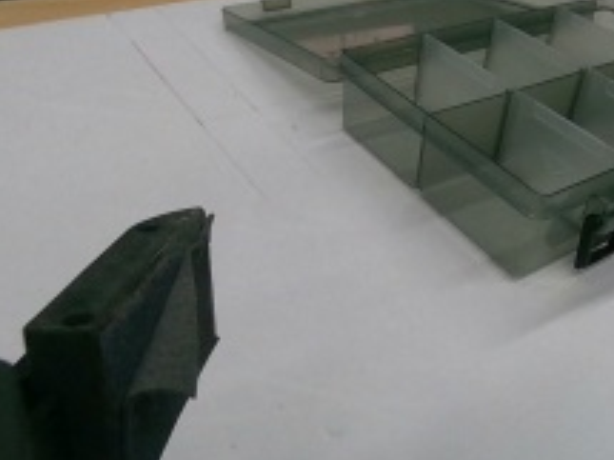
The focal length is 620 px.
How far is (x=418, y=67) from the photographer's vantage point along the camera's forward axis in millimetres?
308

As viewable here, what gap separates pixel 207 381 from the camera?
0.198 m

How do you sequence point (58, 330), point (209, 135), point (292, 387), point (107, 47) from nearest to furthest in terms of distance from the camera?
point (58, 330)
point (292, 387)
point (209, 135)
point (107, 47)

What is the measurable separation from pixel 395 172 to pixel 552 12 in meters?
0.149

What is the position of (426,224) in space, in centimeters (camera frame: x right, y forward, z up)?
(5.1, 25.7, 0.2)

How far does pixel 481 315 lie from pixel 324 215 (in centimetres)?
7.8

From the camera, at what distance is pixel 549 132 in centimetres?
25.0

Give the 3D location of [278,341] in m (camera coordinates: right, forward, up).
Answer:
(-0.009, 0.210, -0.037)

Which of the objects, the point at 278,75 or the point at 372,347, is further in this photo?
the point at 278,75

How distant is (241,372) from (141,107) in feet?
0.577

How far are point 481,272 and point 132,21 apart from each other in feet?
0.947

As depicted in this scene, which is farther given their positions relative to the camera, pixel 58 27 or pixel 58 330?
pixel 58 27

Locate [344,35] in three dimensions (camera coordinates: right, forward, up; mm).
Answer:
(24, 393, 124)

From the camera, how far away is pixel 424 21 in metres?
0.413

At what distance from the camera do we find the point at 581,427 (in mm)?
184

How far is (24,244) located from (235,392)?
0.355ft

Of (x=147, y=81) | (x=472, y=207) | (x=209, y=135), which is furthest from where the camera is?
(x=147, y=81)

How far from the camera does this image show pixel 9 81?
0.341m

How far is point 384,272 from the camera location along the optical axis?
0.772 ft

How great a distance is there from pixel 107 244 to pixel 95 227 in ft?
0.039

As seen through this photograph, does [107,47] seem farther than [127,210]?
Yes

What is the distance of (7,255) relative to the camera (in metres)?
0.241

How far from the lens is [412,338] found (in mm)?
211
